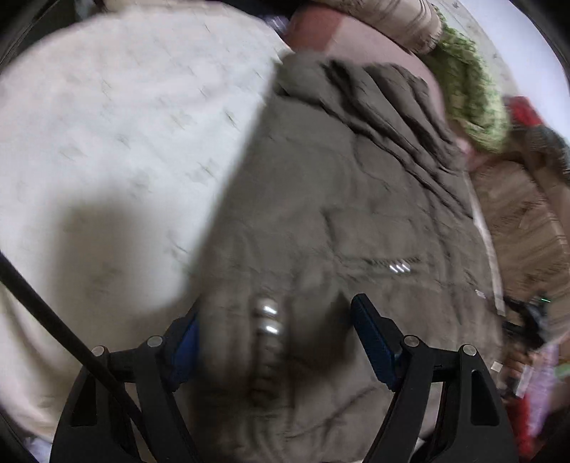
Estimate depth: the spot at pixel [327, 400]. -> It's about 8.7 cm away.
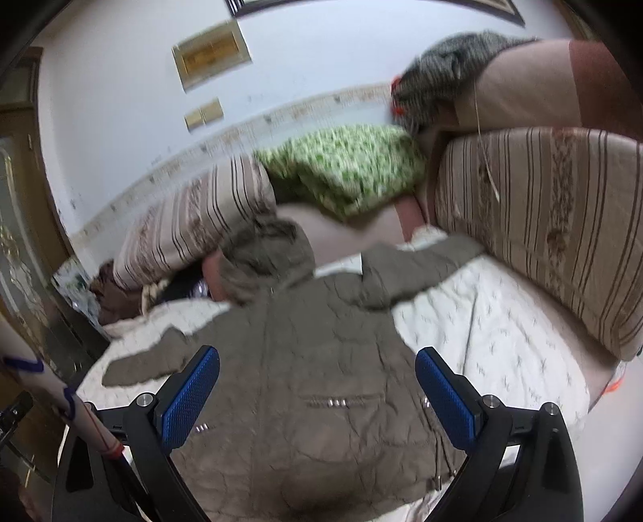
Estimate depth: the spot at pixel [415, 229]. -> It's about 79.0 cm away.
